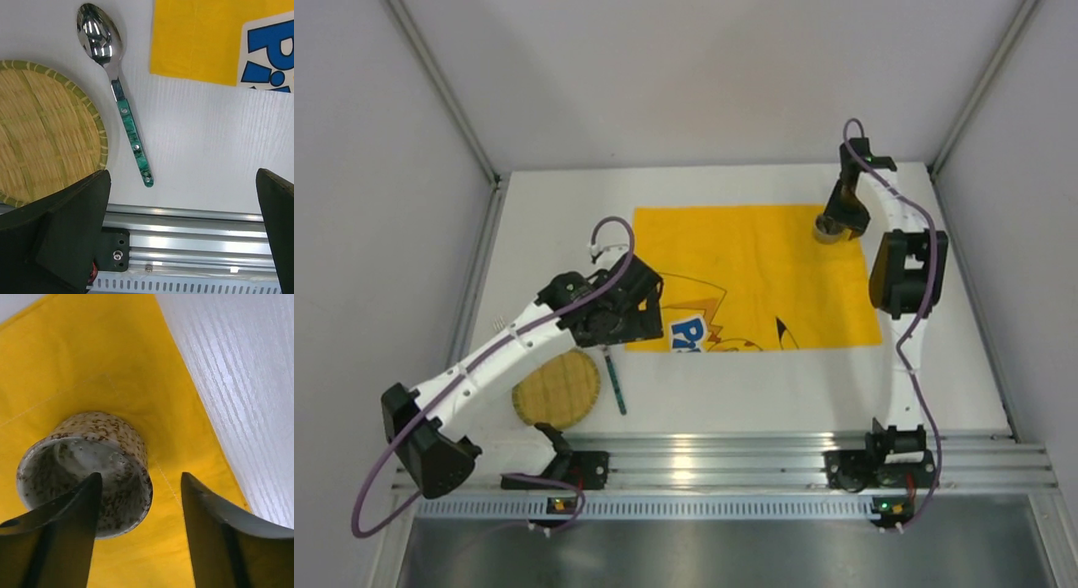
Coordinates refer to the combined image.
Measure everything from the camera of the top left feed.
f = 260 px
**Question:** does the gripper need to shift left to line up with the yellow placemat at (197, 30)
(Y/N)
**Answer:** N

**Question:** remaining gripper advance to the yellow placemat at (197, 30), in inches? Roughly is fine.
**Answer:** approx. 7 inches

